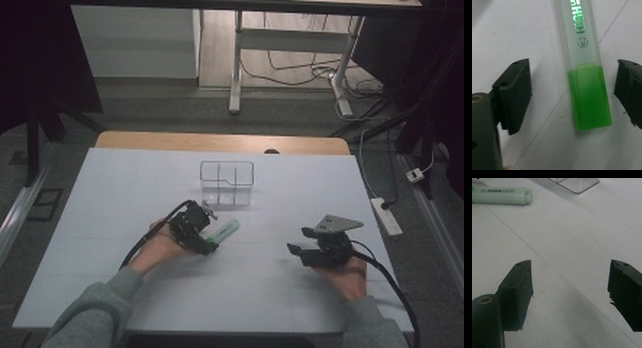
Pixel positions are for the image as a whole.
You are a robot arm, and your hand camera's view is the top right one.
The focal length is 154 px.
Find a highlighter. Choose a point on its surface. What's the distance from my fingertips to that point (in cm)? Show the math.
Where the fingertips would meet: at (570, 78), depth: about 10.8 cm
Highlighter: at (585, 74), depth: about 9.8 cm
Forward = object depth - fingertip depth = 9.8 - 10.8 = -1.0 cm
Right of the fingertips: about 0.9 cm
Down from the fingertips: about -0.2 cm
Distance = sqrt(forward^2 + right^2 + down^2) = sqrt((-1.0)^2 + 0.9^2 + (-0.2)^2) = 1.4 cm
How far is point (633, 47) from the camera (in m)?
0.12
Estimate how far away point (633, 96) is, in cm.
8.3
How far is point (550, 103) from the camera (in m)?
0.11
